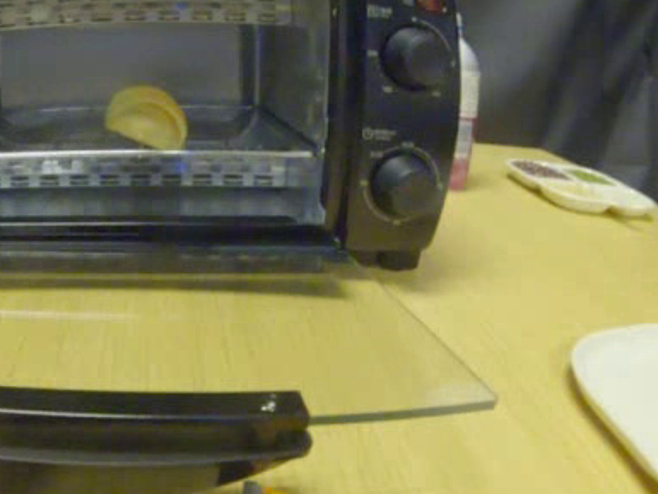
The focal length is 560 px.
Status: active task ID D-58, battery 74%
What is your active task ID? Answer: D-58
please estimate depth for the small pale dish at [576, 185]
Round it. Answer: Around 23 inches.
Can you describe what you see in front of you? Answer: A black toaster oven stands on a light wooden table with its glass door lowered and a curved yellow item inside. Behind it is a bottle with something pink in it, and to the right are a white divided dish with food in it and part of a white plate or tray. Dark fabric hangs in the background.
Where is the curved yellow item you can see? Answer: It is inside the toaster oven.
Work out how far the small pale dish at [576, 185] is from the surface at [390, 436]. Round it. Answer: Around 19 inches.
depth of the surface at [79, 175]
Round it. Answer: Around 11 inches.
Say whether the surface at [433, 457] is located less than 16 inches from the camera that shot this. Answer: Yes.
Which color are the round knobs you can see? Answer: Black
